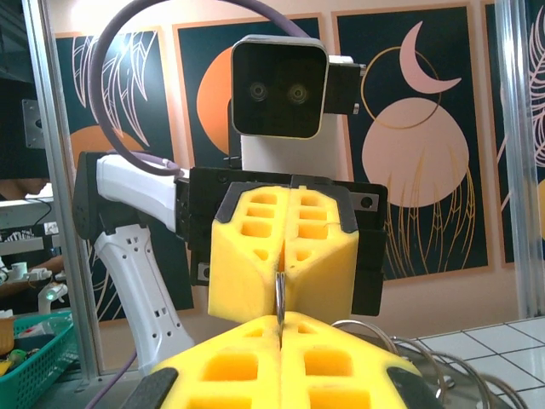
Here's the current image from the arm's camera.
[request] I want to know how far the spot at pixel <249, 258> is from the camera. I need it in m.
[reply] 0.10
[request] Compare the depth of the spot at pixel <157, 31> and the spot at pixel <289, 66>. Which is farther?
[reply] spot at pixel <157, 31>
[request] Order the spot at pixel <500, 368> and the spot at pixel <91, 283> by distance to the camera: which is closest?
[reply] spot at pixel <500, 368>
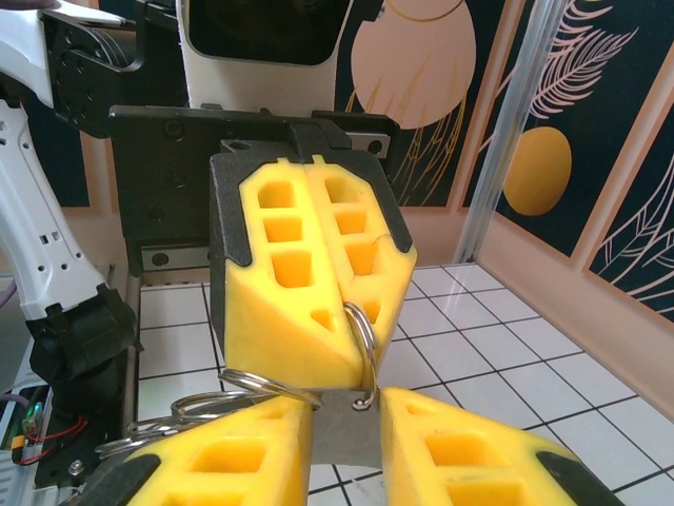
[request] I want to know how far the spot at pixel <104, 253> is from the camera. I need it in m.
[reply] 0.71
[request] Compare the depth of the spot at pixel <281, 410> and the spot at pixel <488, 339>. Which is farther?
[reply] spot at pixel <488, 339>
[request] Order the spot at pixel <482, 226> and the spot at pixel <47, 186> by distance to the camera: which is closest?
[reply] spot at pixel <47, 186>
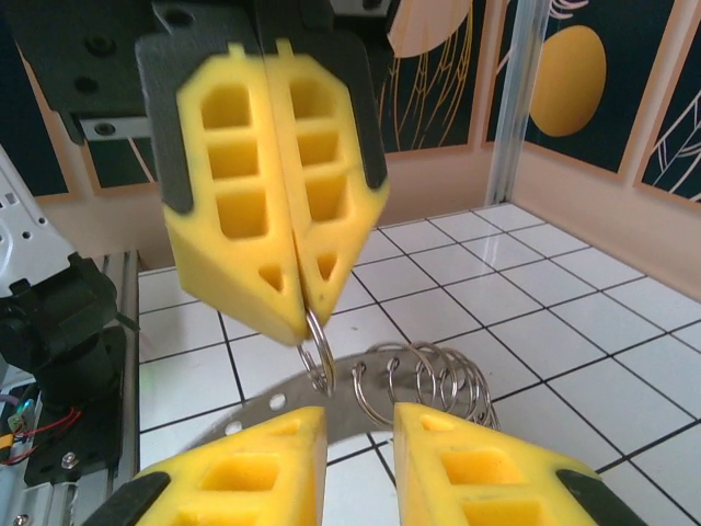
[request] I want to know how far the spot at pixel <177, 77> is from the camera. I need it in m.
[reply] 0.09
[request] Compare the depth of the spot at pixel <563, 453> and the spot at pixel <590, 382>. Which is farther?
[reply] spot at pixel <590, 382>
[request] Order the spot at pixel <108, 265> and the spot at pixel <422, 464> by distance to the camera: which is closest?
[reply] spot at pixel <422, 464>
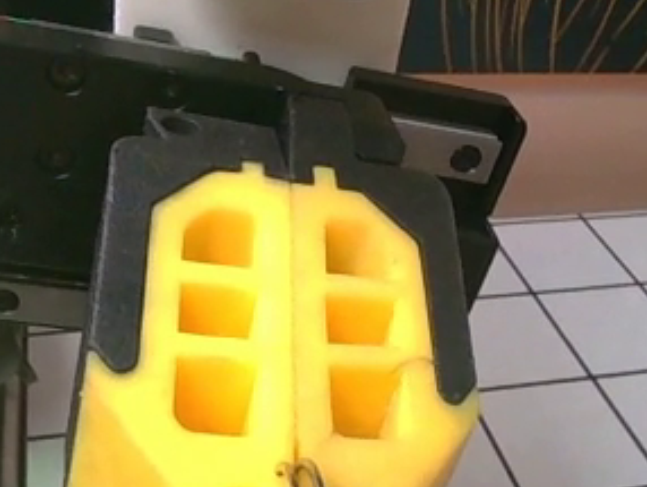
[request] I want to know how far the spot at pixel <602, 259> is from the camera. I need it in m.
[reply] 0.79
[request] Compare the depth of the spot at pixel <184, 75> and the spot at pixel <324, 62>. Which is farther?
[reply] spot at pixel <324, 62>
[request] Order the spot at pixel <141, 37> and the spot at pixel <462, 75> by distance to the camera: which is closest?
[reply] spot at pixel <141, 37>
